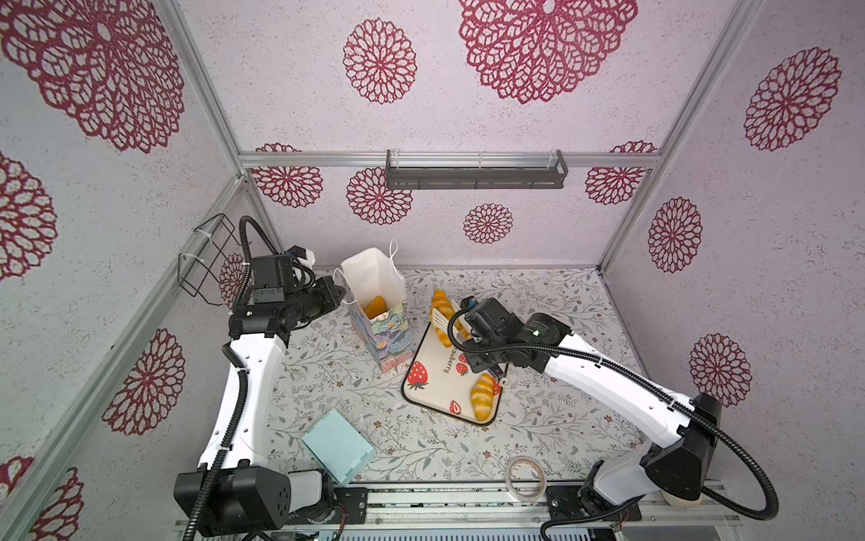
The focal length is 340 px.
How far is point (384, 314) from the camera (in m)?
0.776
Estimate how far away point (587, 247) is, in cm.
123.9
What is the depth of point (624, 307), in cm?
118.3
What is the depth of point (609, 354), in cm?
101.4
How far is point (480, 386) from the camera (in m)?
0.905
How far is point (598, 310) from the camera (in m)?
1.125
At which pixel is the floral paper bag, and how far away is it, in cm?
(373, 284), 102.1 cm
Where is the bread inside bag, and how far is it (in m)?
(377, 305), 1.042 m
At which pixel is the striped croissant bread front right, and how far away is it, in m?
(482, 393), 0.890 m
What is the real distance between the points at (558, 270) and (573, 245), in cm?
10.4
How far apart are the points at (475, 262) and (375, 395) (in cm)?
62.6
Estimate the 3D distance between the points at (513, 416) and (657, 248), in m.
0.666
